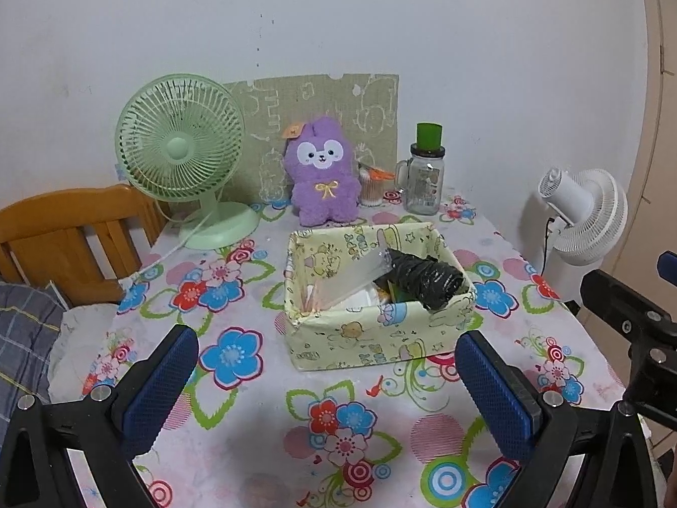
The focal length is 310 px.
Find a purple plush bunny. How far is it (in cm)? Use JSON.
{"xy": [319, 158], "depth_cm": 58.8}
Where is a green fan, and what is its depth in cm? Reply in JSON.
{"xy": [179, 133], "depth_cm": 40.2}
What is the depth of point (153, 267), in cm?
51.4
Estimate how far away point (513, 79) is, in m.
0.617
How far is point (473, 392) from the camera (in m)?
0.088
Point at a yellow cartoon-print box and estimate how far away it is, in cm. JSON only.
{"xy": [381, 333], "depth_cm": 29.2}
